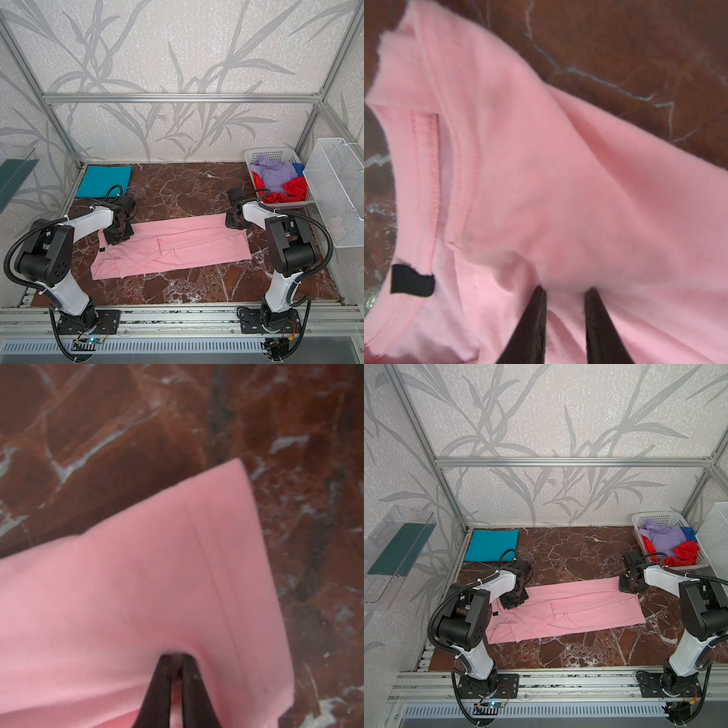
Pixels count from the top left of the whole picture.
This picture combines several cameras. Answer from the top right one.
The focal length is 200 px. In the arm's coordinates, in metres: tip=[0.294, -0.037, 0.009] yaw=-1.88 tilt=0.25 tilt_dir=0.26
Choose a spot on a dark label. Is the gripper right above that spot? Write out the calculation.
Dark label: at (412, 285)
Where the gripper would land: (562, 298)
Offset right in the image: about -0.080 m
Offset up in the image: about -0.005 m (measured in the arm's xy plane; from this camera angle, the point appears above the landing spot)
Image right, in the arm's axes = (cos(yaw), sin(yaw)) = (cos(-1.88), sin(-1.88)) = (-0.304, -0.953)
Image up, in the arm's axes = (-sin(yaw), cos(yaw)) = (0.953, -0.304)
Move = offset right * image right + offset up * image up = -0.080 * (-0.304, -0.953) + (-0.005) * (0.953, -0.304) = (0.020, 0.078) m
Goal = tip + move = (0.294, -0.037) + (0.020, 0.078) = (0.314, 0.041) m
Distance to move = sqrt(0.020^2 + 0.078^2) = 0.081 m
Lined up (within 0.02 m)? 0.081 >= 0.02, so no
